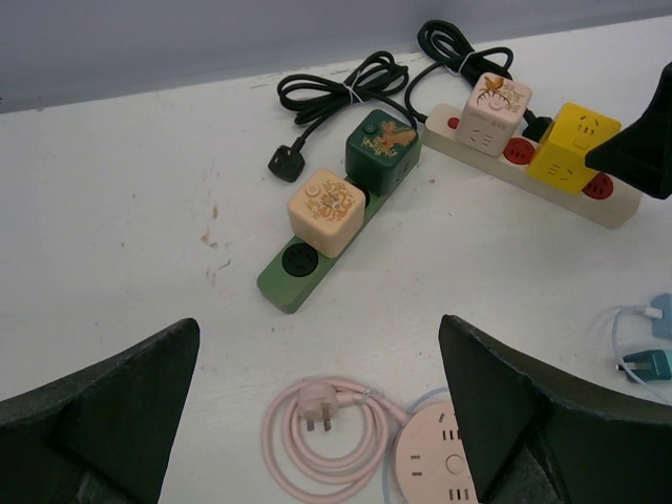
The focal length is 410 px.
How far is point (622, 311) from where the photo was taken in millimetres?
417

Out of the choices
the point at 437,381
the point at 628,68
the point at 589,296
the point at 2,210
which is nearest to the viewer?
the point at 437,381

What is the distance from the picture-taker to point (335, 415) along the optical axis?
38.5cm

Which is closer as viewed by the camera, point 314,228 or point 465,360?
point 465,360

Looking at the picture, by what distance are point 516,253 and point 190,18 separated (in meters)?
0.477

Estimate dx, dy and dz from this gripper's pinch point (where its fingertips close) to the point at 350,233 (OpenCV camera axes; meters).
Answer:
(0.015, -0.045, 0.250)

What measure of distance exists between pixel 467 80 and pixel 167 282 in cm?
45.5

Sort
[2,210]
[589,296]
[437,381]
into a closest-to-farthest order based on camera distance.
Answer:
1. [437,381]
2. [589,296]
3. [2,210]

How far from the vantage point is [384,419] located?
1.230 ft

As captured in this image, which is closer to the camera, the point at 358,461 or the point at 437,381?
the point at 358,461

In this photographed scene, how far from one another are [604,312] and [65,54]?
0.700 m

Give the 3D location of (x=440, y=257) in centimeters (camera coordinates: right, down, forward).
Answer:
(10.6, 0.3, 44.6)

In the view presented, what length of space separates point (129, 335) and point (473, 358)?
0.400 metres

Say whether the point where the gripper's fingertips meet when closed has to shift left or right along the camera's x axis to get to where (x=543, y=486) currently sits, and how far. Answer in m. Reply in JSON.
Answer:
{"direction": "right", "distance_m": 0.046}

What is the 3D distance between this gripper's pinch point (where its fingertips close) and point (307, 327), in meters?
0.276

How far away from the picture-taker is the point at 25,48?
0.495 m

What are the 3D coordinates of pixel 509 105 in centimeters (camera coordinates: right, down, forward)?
(16.9, -15.2, 41.1)

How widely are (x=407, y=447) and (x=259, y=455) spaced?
135mm

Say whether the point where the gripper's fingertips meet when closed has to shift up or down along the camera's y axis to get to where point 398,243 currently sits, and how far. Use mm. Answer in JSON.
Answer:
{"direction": "up", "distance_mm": 38}

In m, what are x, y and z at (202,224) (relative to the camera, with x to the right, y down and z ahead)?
(-0.160, -0.036, 0.465)

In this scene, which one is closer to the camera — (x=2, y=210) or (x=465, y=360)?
(x=465, y=360)

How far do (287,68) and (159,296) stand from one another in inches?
13.80

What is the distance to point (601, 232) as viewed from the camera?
45.4 centimetres

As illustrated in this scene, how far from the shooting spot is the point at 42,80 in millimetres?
536

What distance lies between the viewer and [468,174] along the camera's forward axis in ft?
1.594

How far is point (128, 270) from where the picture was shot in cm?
44.5

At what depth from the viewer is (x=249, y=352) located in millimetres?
409
